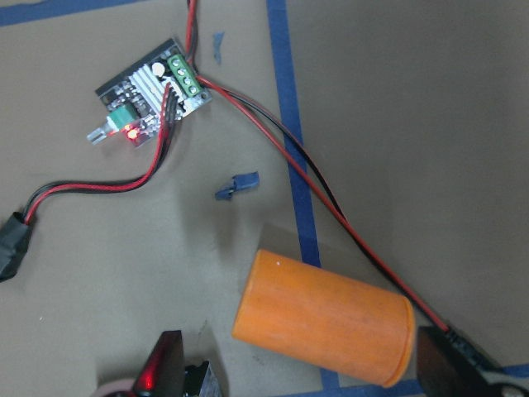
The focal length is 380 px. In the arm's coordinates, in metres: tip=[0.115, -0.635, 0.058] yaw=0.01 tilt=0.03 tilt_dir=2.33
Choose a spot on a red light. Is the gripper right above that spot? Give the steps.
Red light: pixel (133, 132)
Where the gripper would land: (294, 319)
Gap right in the picture ≈ -0.084 m
Gap up in the picture ≈ 0.091 m
Picture right, in the arm's axes = (cos(yaw), sin(yaw)) = (cos(0.01), sin(0.01)) = (1.000, 0.010)
Picture up, in the arm's axes = (-sin(yaw), cos(yaw)) = (-0.010, 1.000)
Move = gap right × picture right + gap up × picture up = -0.084 × (1.000, 0.010) + 0.091 × (-0.010, 1.000) = (-0.085, 0.090) m
New position = tip + move = (0.115, -0.635) + (-0.085, 0.090) = (0.030, -0.545) m
Length of the move = √((-0.085)² + 0.090²) = 0.124 m
Lined up (within 0.02 m)? 0.124 ≥ 0.02, so no
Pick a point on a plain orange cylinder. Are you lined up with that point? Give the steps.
Plain orange cylinder: pixel (322, 318)
Where the gripper would land: (294, 319)
Gap right in the picture ≈ 0.013 m
Gap up in the picture ≈ 0.001 m
Picture right, in the arm's axes = (cos(yaw), sin(yaw)) = (cos(0.01), sin(0.01)) = (1.000, 0.010)
Picture up, in the arm's axes = (-sin(yaw), cos(yaw)) = (-0.010, 1.000)
Move = gap right × picture right + gap up × picture up = 0.013 × (1.000, 0.010) + 0.001 × (-0.010, 1.000) = (0.013, 0.001) m
New position = tip + move = (0.115, -0.635) + (0.013, 0.001) = (0.128, -0.634) m
Length of the move = √(0.013² + 0.001²) = 0.013 m
Lined up (within 0.02 m)? 0.013 < 0.02, so yes
